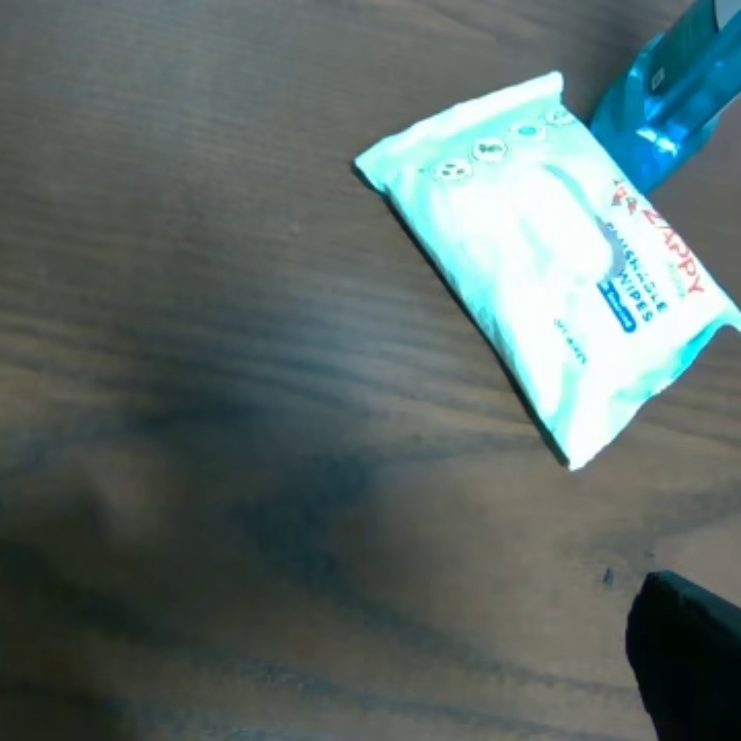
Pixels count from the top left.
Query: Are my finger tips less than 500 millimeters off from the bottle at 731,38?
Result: yes
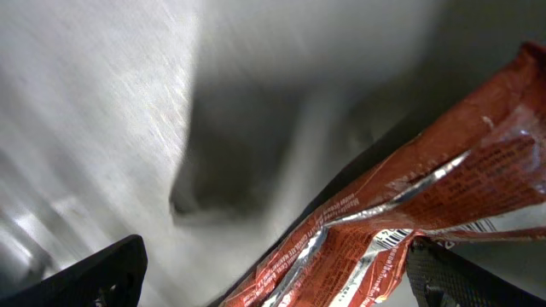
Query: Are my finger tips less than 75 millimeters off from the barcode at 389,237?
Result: yes
